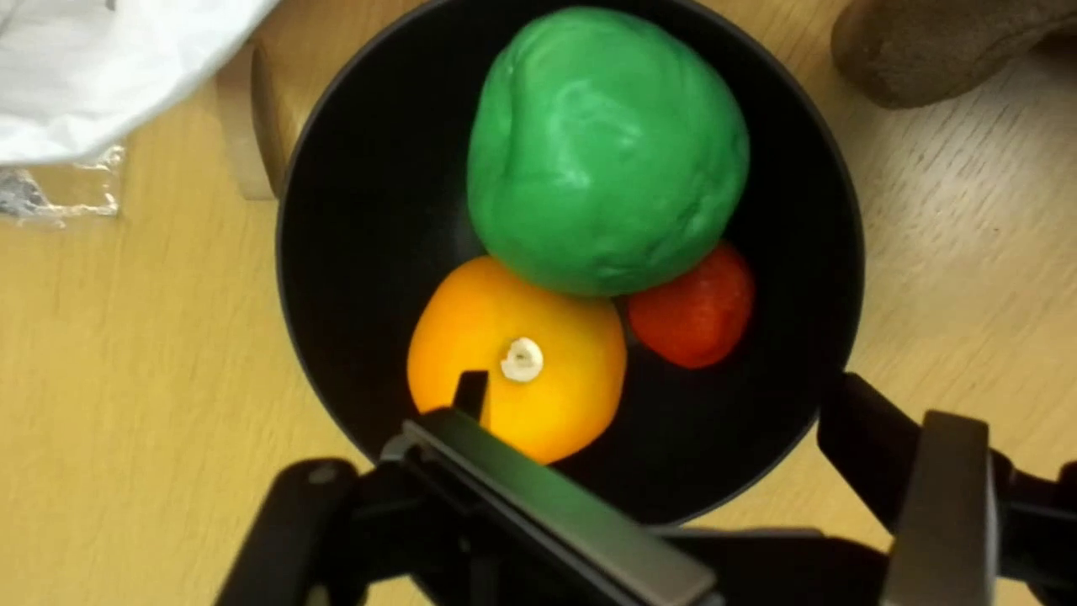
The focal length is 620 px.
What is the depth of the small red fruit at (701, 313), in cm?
21.2
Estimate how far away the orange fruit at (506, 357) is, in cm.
21.2
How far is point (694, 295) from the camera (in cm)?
20.4
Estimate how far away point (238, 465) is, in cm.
30.4
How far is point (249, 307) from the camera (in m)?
0.275
